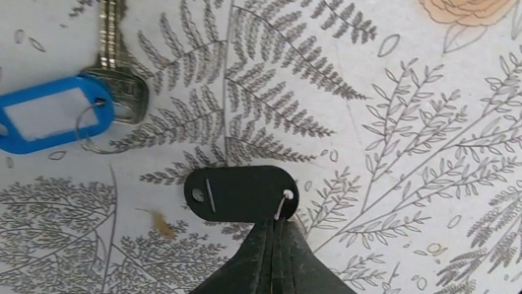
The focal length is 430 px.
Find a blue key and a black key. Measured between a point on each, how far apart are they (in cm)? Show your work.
Blue key: pixel (48, 113), depth ≈ 14.9 cm
Black key: pixel (240, 192), depth ≈ 16.8 cm
Difference in the image plane ≈ 7.2 cm
Depth difference = 16.8 − 14.9 = 1.9 cm
Straight-line distance = √(difference in the image plane² + depth difference²) = √(7.2² + 1.9²) = 7.4 cm
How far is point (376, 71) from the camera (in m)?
0.152
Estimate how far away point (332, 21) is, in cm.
14.1
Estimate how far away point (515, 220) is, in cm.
19.5
